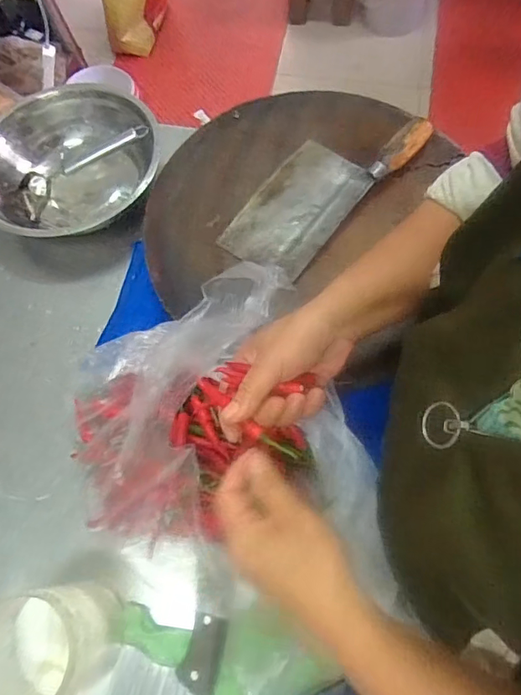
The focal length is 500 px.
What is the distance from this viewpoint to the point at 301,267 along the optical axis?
52.9 centimetres

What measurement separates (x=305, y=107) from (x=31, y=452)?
502 mm

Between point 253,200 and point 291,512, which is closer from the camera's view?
point 291,512

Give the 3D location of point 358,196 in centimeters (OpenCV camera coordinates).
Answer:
(11.4, -17.5, 54.2)

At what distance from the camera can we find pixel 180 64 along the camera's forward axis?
5.778 feet

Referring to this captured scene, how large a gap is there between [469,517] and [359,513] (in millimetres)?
190

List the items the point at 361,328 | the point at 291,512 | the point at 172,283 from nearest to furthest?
1. the point at 291,512
2. the point at 361,328
3. the point at 172,283

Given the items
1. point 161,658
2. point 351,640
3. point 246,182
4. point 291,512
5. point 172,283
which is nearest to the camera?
point 351,640

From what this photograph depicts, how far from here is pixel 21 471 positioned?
0.54 meters

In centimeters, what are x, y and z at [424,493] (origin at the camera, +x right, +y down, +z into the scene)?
(9.5, 8.1, 28.9)

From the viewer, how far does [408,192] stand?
1.783 feet

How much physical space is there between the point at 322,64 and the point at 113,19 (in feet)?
2.36

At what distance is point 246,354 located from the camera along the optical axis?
39.9cm

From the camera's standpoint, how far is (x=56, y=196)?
2.136 feet

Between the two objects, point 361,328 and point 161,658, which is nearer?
point 361,328

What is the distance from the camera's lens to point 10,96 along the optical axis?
1.38 meters

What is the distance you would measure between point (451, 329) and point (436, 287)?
0.220 feet

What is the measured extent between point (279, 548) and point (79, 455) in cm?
25.0

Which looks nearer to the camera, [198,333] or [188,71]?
[198,333]

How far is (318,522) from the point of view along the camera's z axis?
337 millimetres

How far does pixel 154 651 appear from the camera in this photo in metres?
0.47

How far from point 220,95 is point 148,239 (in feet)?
5.20

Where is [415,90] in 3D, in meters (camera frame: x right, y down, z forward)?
(0.590, -0.975, 1.730)
